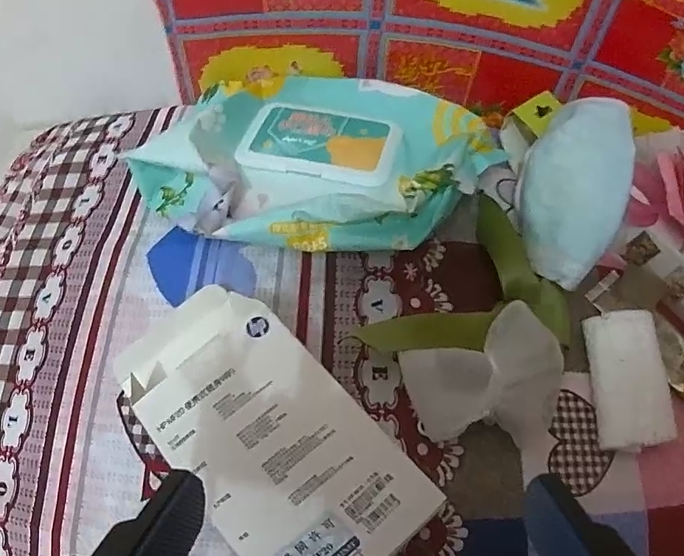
Please tell me the depth of the spot at column 181, row 29 as seen from the camera. Answer in centimeters. 28.1
Is the spot at column 547, row 38 nearer to the camera than the spot at column 8, row 449, or the other way round? spot at column 8, row 449
Estimate how far from the lens the spot at column 207, row 300 is. Answer in centimeters. 22.9
